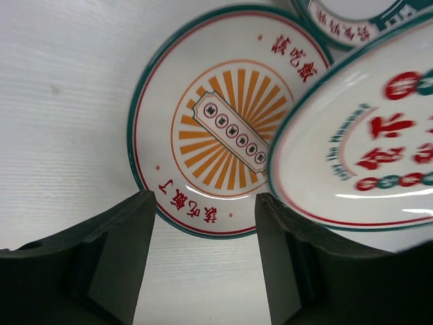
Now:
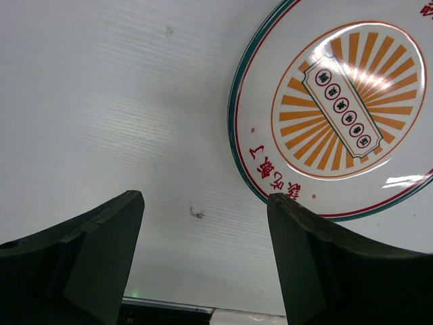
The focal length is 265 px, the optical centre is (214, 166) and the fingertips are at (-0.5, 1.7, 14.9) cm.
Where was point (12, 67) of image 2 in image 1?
out of view
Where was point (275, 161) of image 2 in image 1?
[186, 191]
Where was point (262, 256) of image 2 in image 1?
[201, 283]
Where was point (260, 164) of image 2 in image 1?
[172, 197]
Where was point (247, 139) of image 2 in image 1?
[154, 177]
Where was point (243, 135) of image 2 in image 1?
[149, 174]
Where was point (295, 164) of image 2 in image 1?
[207, 189]
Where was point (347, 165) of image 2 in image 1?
[252, 181]
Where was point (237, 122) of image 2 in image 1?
[139, 163]
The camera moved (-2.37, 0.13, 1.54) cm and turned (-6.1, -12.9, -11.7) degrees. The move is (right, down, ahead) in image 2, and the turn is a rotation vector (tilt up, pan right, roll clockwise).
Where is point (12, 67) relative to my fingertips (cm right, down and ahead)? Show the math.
Same point in image 1: out of view, so can't triangulate
Depth by eye ≈ 18.3 cm
Right of the camera ≈ -14.1 cm
Down from the camera ≈ -7.0 cm
From the fingertips = (right, down, depth) - fingertips = (-14.1, -7.0, 18.3) - (-0.5, 1.7, 14.9) = (-13.6, -8.7, 3.4) cm
Is that point where the fingertips would close? no
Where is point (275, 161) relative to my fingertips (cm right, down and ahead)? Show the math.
Same point in image 1: (186, 191)
Lens distortion: small
With the camera's turn undone = (186, 191) rotated by (6.1, 12.9, 11.7) degrees = (244, 163)
Disparity in x = 244 - 275 = -31 px
Pixels from centre = 244 - 214 = 30 px
Depth = (focal length × move right - pixels from centre × move ahead) / disparity = (265 × (-2.37) - 30 × 1.54) / (-31) = (-628.05 - 46.2) / (-31) = -674.25 / (-31) = 21.8 cm
Right of the camera = (x - centre x) × depth / focal length = (275 - 214) × 21.8 / 265 = 5.0 cm
Down from the camera = (y - centre y) × depth / focal length = (161 - 166) × 21.8 / 265 = -0.4 cm
From the fingertips = (right, down, depth) - fingertips = (5.0, -0.4, 21.8) - (-0.5, 1.7, 14.9) = (5.5, -2.1, 6.9) cm
Is that point where the fingertips would close? no
